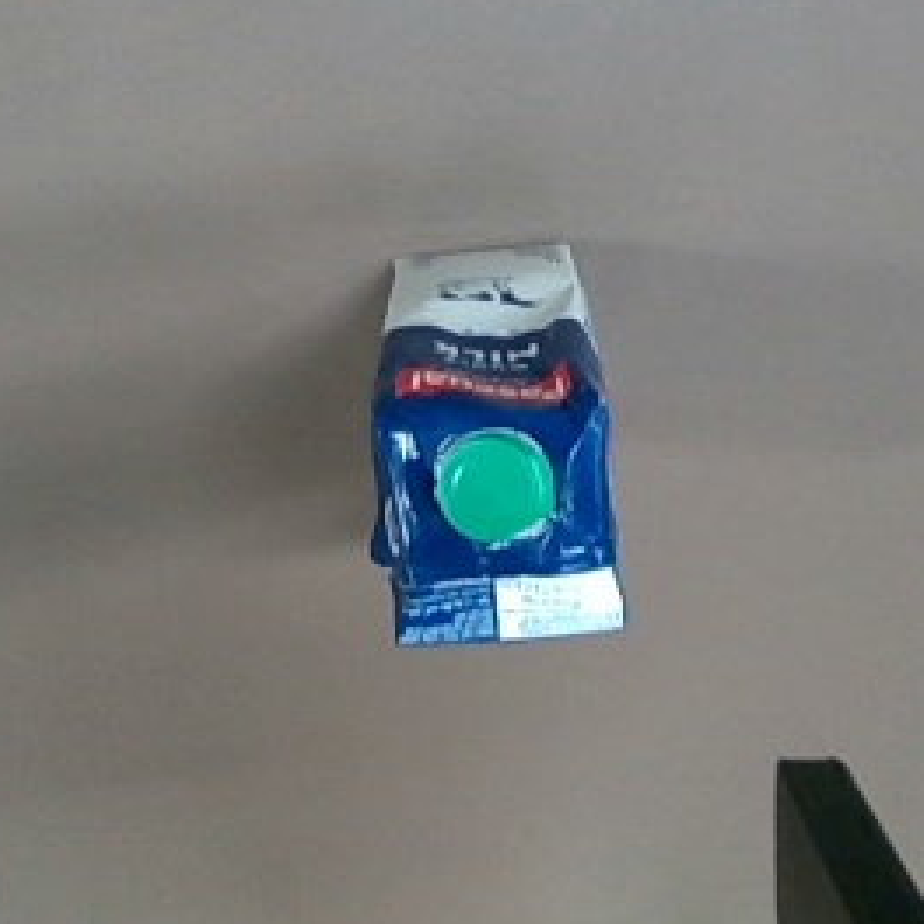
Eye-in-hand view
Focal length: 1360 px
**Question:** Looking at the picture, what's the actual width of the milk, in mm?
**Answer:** 69 millimeters

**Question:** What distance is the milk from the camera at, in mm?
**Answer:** 388 millimeters

